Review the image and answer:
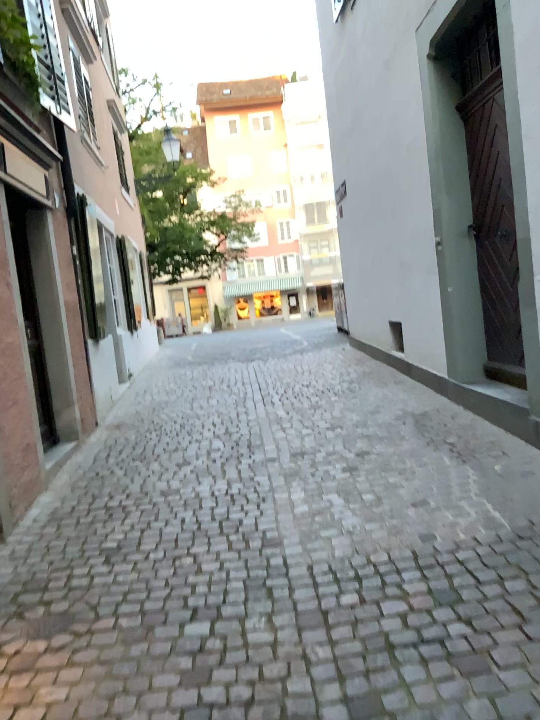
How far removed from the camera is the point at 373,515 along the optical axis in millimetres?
3220

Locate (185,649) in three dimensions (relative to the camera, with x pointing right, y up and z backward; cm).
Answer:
(-30, -104, -225)

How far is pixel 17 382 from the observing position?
383 cm

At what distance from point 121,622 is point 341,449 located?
2.31 m

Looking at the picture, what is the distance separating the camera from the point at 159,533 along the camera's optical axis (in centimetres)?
331

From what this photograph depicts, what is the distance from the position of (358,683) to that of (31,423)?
2.85 meters

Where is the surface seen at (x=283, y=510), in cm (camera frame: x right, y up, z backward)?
(8, -84, -347)

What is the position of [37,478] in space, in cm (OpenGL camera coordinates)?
(-150, -76, -401)

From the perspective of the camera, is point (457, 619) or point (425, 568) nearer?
point (457, 619)

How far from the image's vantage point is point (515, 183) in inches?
141

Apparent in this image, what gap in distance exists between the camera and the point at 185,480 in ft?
13.7

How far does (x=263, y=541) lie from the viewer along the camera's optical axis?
3.09m

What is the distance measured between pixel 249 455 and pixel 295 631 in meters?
2.40

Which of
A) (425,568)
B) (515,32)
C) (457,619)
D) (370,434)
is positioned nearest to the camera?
(457,619)

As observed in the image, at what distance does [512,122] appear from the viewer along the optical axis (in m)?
3.57

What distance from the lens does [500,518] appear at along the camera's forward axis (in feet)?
9.73

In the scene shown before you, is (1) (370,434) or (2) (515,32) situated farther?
(1) (370,434)

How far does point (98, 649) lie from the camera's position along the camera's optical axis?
2.28 meters

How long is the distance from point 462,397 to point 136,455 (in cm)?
264

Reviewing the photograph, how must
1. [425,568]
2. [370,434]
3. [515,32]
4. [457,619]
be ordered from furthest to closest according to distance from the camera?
1. [370,434]
2. [515,32]
3. [425,568]
4. [457,619]

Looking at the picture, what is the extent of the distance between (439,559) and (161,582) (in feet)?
3.98

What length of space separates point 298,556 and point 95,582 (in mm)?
923
